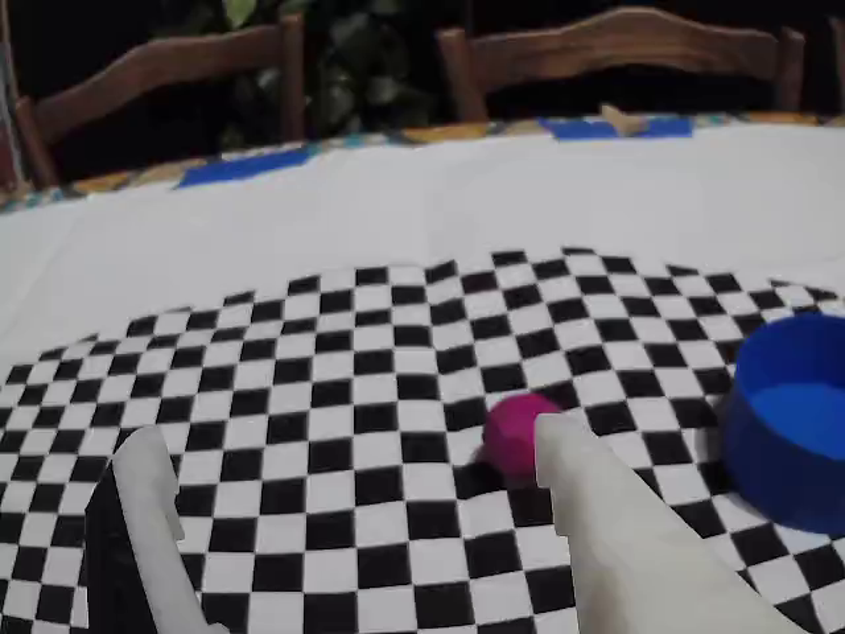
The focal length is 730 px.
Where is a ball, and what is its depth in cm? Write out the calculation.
Position in the image: (508, 425)
Edge pixels: (501, 473), (531, 393)
Size in the image = √((531 − 501)² + (473 − 393)²) = 85 px
Physical size ≈ 3.3 cm
Distance = focal length × physical size ÷ size in the image = 730 × 3.3 ÷ 85 = 28.3 cm
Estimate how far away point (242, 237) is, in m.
0.471
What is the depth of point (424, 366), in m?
0.347
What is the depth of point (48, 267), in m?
0.459
